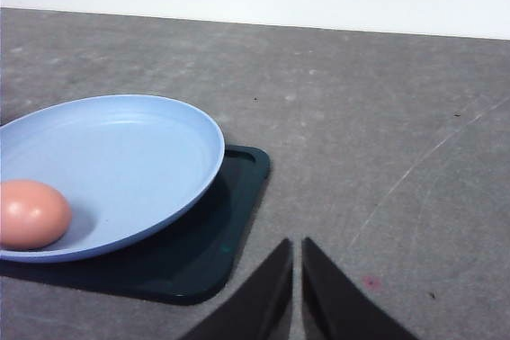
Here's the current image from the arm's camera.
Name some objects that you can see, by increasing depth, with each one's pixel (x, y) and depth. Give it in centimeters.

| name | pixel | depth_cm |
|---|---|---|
| orange round object | [34, 214] | 25.3 |
| black tray | [191, 260] | 26.6 |
| light blue plate | [128, 166] | 34.1 |

